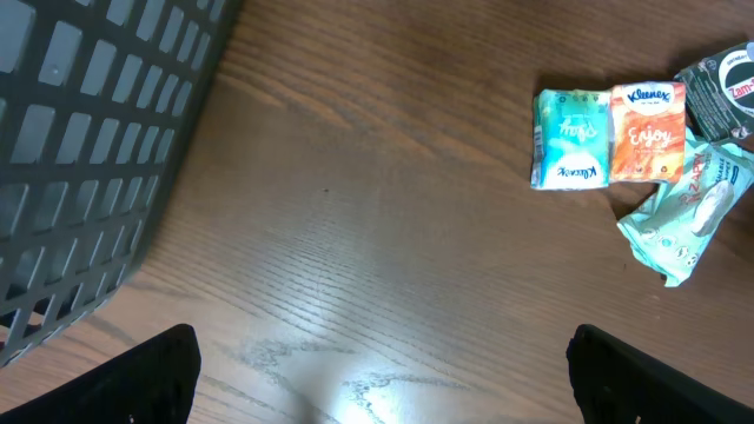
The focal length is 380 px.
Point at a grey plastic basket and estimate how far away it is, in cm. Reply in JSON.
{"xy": [108, 60], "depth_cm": 18.3}
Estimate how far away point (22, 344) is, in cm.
21.4
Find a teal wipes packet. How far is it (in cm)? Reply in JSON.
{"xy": [571, 112], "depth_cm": 28.2}
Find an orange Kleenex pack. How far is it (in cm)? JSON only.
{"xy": [648, 104], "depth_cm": 28.0}
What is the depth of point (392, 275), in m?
0.330
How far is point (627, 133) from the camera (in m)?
0.282
